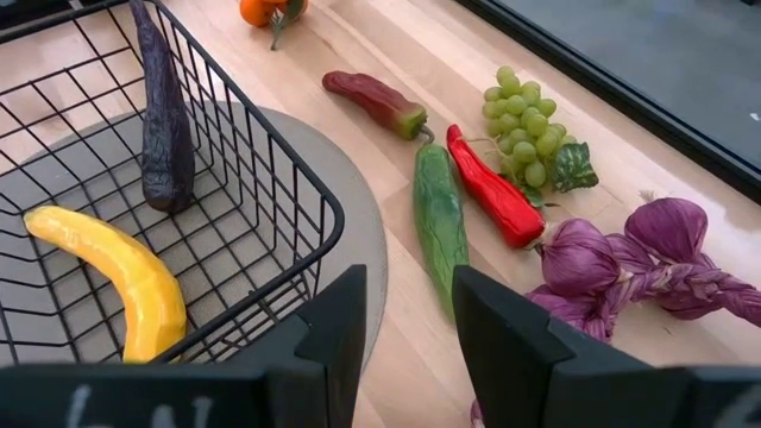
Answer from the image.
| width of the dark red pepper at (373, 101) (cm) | 3 |
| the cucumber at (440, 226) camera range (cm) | 30 |
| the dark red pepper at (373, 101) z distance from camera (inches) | 15 |
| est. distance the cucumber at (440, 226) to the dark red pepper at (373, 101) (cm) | 15 |
